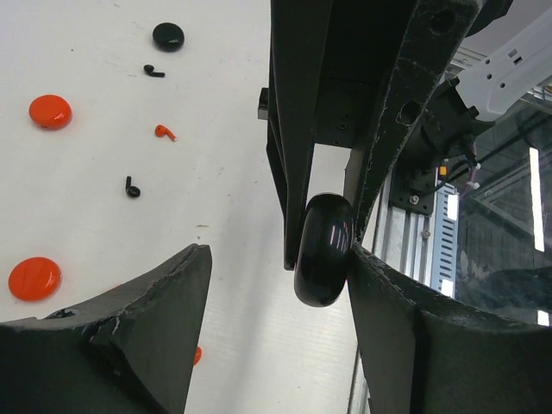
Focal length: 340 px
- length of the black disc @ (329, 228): 4.5 centimetres
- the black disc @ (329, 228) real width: 1.9 centimetres
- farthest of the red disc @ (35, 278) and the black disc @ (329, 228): the red disc
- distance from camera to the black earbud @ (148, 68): 51.2 centimetres
